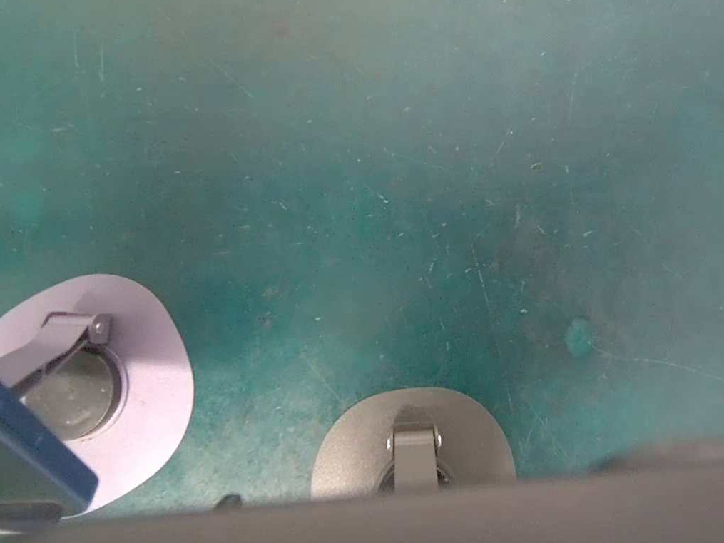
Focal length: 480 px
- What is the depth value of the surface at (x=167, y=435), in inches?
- 8.2 inches from the camera.
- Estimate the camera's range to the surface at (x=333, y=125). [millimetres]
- I'd estimate 216 millimetres.
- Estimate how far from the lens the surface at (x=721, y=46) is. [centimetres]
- 20.4 centimetres, roughly.
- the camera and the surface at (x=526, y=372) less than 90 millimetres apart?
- No.
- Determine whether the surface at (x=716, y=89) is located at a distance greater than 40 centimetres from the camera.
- No.
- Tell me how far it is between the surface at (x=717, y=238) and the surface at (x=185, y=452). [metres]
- Roughly 0.240 metres.
